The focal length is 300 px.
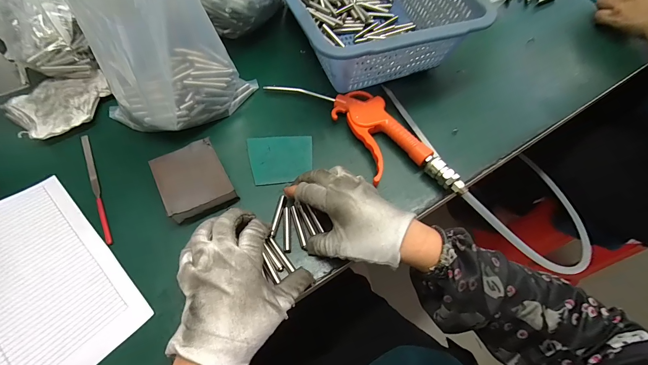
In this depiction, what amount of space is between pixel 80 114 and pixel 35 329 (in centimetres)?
24.4

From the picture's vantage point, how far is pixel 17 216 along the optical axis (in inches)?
12.36

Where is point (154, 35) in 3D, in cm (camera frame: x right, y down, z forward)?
(-14.8, -12.9, 26.3)

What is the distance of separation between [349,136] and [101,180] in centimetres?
29.6

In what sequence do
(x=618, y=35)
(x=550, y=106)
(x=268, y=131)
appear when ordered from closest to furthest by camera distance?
(x=268, y=131) < (x=550, y=106) < (x=618, y=35)

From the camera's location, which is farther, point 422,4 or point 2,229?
point 422,4

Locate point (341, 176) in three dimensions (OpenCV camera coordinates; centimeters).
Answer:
(1.7, -0.6, 30.0)

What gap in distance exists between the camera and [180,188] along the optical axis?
1.035 feet

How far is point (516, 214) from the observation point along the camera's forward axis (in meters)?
0.84

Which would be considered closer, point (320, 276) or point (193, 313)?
point (193, 313)

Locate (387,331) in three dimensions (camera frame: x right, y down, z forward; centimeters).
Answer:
(10.7, 24.7, 49.9)

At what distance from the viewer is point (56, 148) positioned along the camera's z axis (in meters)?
0.37

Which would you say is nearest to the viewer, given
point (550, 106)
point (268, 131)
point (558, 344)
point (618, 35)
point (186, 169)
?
point (558, 344)

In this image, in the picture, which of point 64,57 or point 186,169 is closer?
point 186,169

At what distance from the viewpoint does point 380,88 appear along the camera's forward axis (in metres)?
0.42

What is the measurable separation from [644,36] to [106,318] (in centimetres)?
81.1

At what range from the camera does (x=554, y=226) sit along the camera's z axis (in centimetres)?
73.6

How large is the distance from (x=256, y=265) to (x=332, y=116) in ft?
0.70

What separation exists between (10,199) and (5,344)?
0.15m

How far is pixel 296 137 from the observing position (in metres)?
0.38

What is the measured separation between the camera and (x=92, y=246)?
305mm

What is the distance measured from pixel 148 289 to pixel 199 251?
7.7cm

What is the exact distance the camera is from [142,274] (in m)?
0.29
